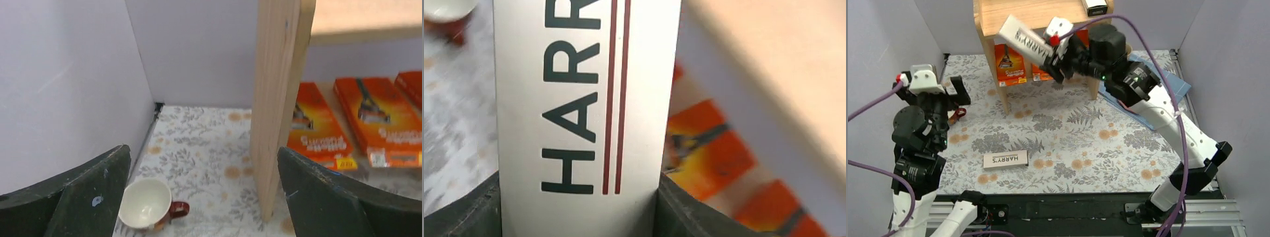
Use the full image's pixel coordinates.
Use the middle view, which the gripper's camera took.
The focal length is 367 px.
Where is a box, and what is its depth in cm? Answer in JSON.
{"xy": [587, 87], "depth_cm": 10.4}
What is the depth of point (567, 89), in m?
0.10
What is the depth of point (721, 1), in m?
0.23
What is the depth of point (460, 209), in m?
0.10
